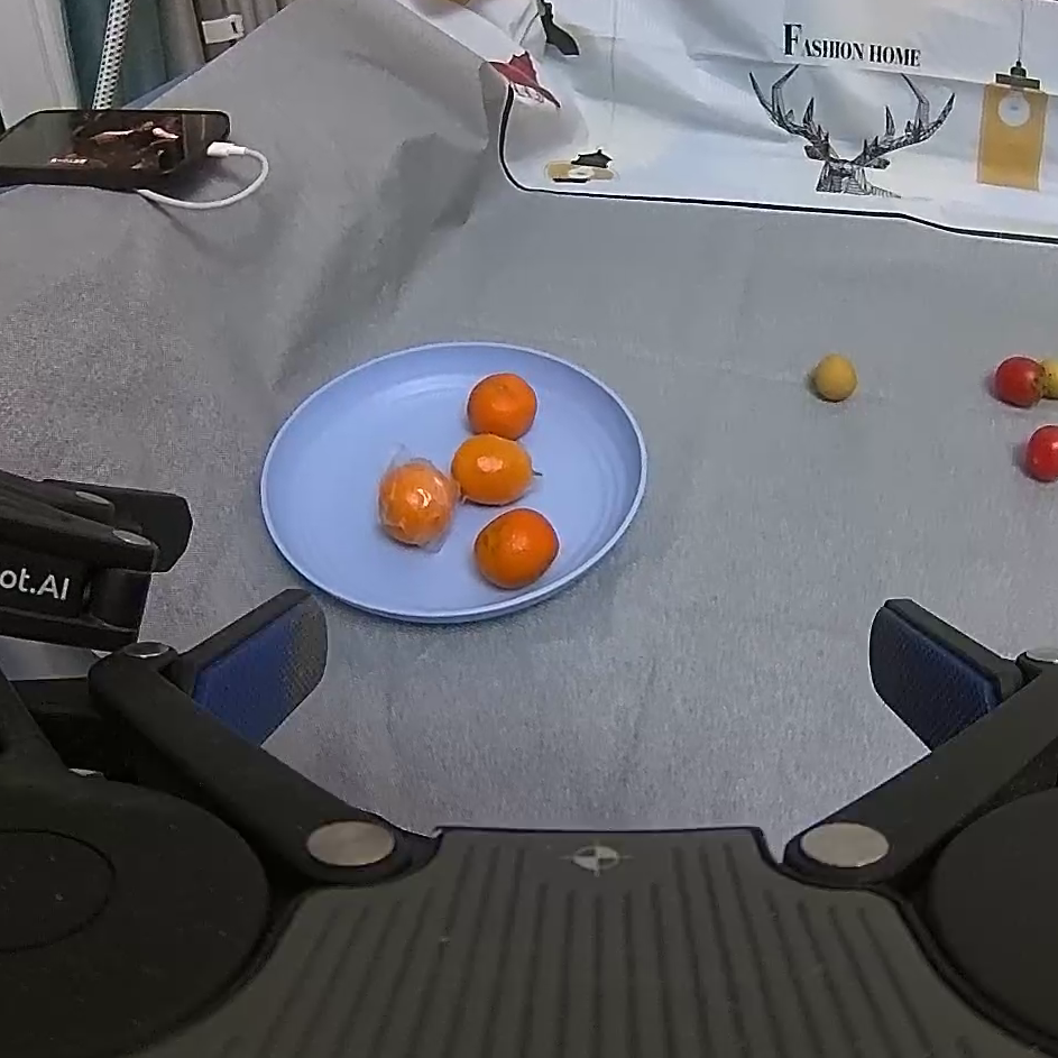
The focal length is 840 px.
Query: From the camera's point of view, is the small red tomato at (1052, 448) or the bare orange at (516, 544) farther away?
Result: small red tomato
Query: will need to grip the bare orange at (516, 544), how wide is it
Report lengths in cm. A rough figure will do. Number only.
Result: 4
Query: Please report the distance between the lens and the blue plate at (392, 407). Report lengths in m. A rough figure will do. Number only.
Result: 0.48
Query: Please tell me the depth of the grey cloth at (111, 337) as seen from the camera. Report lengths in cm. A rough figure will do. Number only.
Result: 36
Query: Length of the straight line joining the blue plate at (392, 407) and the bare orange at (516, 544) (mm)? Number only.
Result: 146
